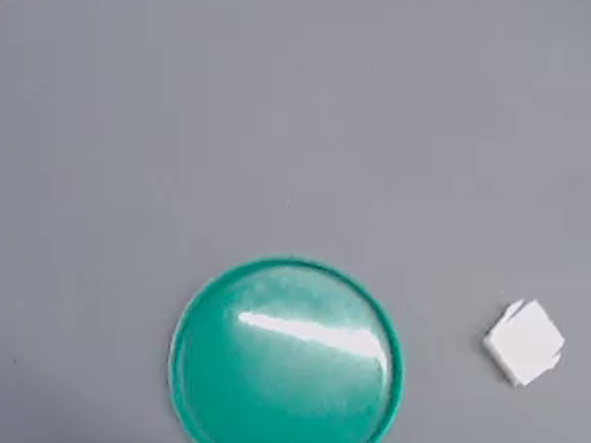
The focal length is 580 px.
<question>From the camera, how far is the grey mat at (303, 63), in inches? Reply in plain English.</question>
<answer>From the viewpoint of this photo, the grey mat at (303, 63) is 9.3 inches away.</answer>
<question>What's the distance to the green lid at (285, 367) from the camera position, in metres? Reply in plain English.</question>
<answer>Relative to the camera, the green lid at (285, 367) sits at a depth of 0.204 metres.</answer>
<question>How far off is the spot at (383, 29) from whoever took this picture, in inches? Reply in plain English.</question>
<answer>The estimated depth of the spot at (383, 29) from the camera is 9.5 inches.</answer>
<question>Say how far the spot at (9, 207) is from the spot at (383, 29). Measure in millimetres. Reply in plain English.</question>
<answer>The straight-line distance between the spot at (9, 207) and the spot at (383, 29) is 191 millimetres.</answer>
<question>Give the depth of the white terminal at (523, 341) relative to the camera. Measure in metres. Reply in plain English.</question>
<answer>The white terminal at (523, 341) sits 0.199 metres from the camera.</answer>
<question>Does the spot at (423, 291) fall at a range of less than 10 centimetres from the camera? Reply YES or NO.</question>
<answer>NO</answer>
